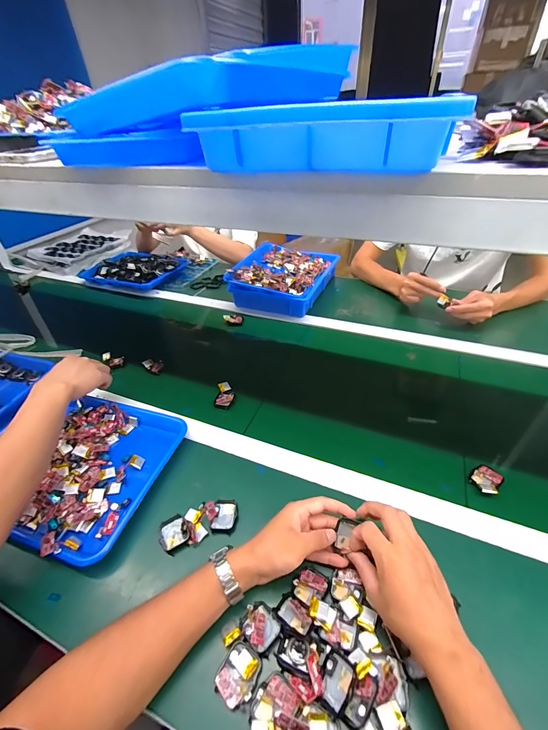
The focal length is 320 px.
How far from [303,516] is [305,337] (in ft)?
1.832

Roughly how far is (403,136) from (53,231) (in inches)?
68.72

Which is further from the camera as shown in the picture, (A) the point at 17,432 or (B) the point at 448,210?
(A) the point at 17,432

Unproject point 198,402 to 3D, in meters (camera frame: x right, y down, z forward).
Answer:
(-0.151, 0.075, 0.633)

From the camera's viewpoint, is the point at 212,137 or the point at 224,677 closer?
the point at 212,137

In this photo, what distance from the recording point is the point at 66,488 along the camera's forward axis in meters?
0.481

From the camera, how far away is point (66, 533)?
44.2 cm

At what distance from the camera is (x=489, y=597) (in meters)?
0.382

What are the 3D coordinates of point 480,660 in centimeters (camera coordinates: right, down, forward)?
(18.2, 26.2, 28.1)

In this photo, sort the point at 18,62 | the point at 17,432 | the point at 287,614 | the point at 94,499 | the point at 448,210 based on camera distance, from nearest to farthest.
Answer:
the point at 448,210 → the point at 287,614 → the point at 17,432 → the point at 94,499 → the point at 18,62

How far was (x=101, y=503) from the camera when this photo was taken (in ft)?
1.544

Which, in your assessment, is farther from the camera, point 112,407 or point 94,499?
point 112,407

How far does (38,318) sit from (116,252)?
443 millimetres

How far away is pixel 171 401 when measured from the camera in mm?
656

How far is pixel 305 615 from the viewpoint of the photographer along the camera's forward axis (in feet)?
1.150

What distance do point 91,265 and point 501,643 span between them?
54.31 inches

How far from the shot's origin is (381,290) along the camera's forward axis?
37.63 inches

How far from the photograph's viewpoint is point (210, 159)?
0.284 meters

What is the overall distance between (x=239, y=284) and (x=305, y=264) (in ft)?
0.838

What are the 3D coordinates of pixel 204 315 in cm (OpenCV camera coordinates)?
(-27.3, -19.7, 125.3)

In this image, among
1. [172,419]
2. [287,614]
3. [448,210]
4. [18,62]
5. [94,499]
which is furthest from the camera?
[18,62]

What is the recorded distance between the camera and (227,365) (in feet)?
4.874

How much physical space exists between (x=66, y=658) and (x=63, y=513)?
0.202 m
